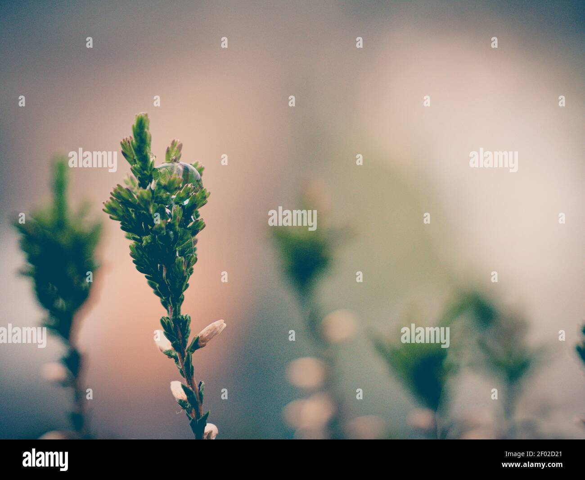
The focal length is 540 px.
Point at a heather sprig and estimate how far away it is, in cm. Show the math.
Pixel: (167, 251)
Opposite edges: (143, 113), (199, 436)
Size in pixels = √((199 − 143)² + (436 − 113)²) = 328 px
Physical size ≈ 4.5 cm
Depth = focal length × physical size / size in pixels = 540 × 4.5 / 328 = 7.4 cm
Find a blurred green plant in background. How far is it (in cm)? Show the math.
Pixel: (62, 279)
Opposite edges: (56, 160), (79, 436)
Size in pixels = √((79 − 56)² + (436 − 160)²) = 277 px
Physical size ≈ 4.3 cm
Depth = focal length × physical size / size in pixels = 540 × 4.3 / 277 = 8.4 cm
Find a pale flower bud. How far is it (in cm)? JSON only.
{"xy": [307, 372], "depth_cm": 9.6}
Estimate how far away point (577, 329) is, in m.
0.10
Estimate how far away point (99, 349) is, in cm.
9.5
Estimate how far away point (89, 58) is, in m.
0.10
